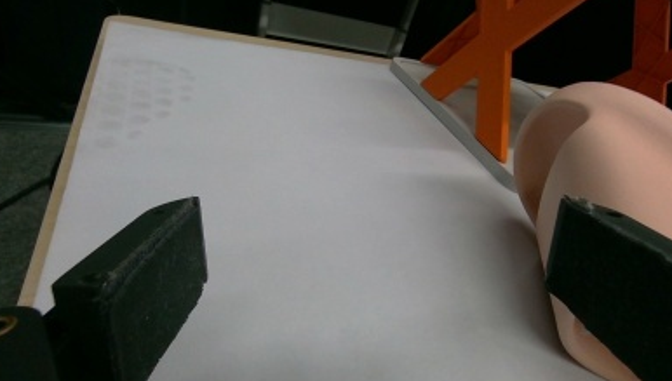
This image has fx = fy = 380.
1. Figure out whether the spot at (483,133) or the spot at (89,162) is nearer the camera.
A) the spot at (483,133) B) the spot at (89,162)
B
2. Say how much deeper the spot at (188,42) sits than the spot at (98,126).
A) 22 cm B) 35 cm C) 13 cm
C
3. Which of the spot at (63,28) or the spot at (122,246) is the shorter distance from the camera?
A) the spot at (63,28) B) the spot at (122,246)
B
4. Need depth of the spot at (11,220) from the camera.
A) 65 cm B) 96 cm
B
5. How far apart, point to point, are the spot at (98,126) and the spot at (63,28)?
A) 245 cm B) 124 cm C) 174 cm
B
6. How far do you reckon the spot at (11,220) is from the spot at (122,246)?
A) 471 cm B) 118 cm C) 941 cm D) 236 cm
B
